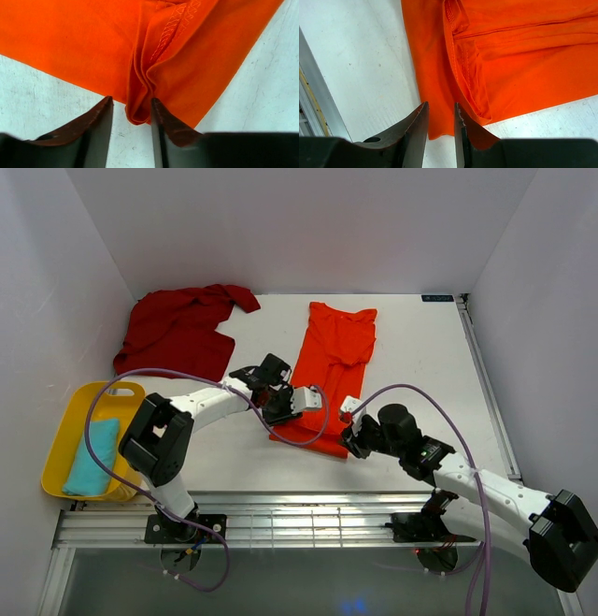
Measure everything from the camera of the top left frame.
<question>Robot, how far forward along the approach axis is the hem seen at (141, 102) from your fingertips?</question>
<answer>0.5 centimeters</answer>
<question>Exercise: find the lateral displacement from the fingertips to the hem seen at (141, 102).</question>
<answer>0.8 centimeters to the right</answer>
